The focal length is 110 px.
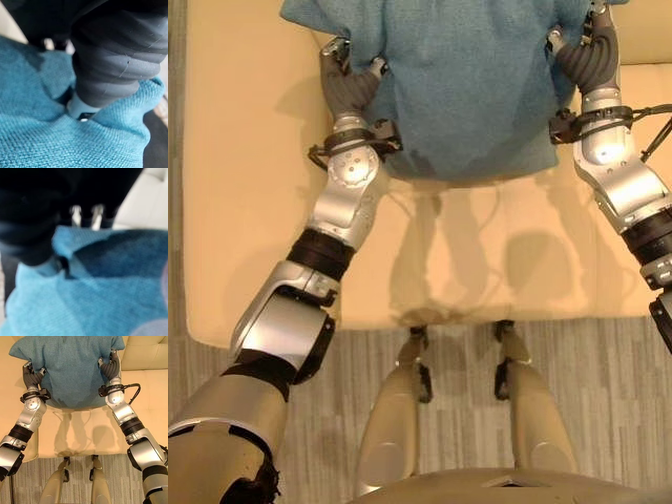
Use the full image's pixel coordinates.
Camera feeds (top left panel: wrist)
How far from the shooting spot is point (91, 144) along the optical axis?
0.250ft

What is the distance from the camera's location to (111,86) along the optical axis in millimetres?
63

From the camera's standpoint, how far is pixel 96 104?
7.1 cm

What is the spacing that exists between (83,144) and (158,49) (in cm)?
7.1

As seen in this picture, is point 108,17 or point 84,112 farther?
point 84,112

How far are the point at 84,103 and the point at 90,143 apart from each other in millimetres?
30

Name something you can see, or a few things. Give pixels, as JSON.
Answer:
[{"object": "teal cloth", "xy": [13, 133]}]

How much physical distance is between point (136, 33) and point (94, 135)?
0.225 ft

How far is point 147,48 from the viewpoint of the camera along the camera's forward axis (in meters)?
0.055

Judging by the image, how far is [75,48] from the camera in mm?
62

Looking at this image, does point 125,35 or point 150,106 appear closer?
point 125,35

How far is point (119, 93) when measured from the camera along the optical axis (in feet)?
0.213

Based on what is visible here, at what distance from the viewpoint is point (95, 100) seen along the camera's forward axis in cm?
6.8

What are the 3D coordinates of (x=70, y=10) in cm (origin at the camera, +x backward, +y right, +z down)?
(-6.9, -0.8, -4.5)

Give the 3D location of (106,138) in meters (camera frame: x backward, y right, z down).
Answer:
(-0.082, 0.017, 0.041)

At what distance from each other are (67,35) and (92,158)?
0.319 ft

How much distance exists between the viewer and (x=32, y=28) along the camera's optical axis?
90 millimetres

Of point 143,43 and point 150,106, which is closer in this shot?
point 143,43
